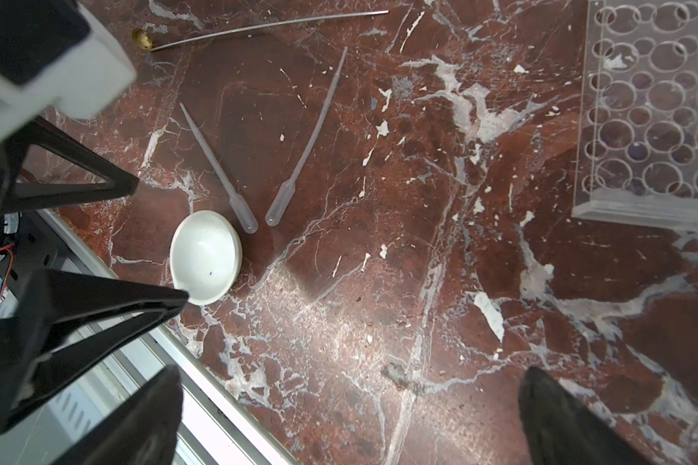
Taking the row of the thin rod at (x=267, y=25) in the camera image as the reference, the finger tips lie below it.
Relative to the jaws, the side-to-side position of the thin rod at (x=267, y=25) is 0.06 m left.
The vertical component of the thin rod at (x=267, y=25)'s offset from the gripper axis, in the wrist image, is 0.08 m up.
